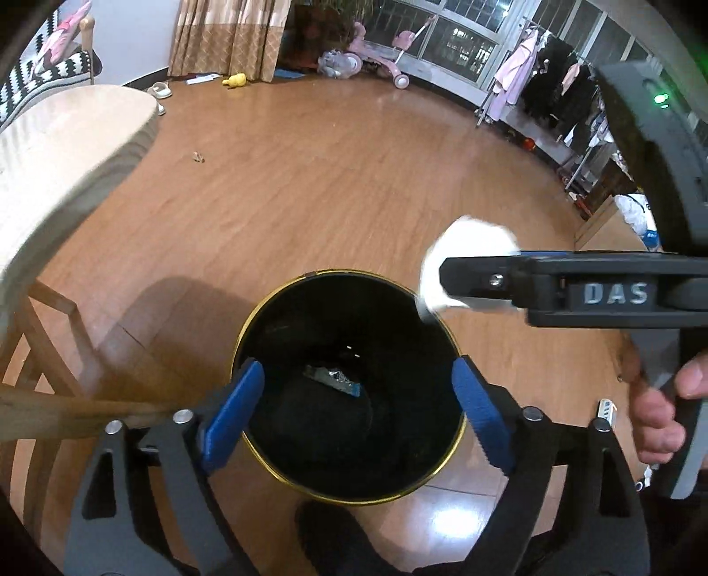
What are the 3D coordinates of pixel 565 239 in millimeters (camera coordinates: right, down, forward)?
(1200, -271, 1194)

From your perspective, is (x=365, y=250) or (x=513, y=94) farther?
(x=513, y=94)

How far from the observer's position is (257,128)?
90.4 cm

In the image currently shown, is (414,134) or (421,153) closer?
(421,153)

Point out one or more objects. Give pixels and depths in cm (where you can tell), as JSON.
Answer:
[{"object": "toy tricycle", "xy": [359, 48]}, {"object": "snack wrapper", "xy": [334, 379], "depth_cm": 40.7}, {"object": "round wooden table", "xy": [57, 163]}, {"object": "white paper", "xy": [468, 239], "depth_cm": 13.5}, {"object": "small scrap", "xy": [198, 156], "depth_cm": 72.7}]

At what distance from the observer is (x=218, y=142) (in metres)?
0.792

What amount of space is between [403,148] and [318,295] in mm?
1049

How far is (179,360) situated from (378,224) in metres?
0.599

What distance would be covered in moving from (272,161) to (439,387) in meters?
0.810

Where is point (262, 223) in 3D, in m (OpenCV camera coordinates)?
(-0.230, -0.160, 0.638)

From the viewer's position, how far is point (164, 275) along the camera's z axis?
0.485 metres

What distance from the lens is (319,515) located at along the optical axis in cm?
33.2

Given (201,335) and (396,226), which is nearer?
(201,335)

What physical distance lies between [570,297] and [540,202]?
5.795 feet

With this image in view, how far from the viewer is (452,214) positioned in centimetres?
89.6

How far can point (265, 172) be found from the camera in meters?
0.753

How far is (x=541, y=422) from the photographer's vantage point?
0.194 feet

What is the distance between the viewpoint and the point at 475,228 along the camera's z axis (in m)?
0.135
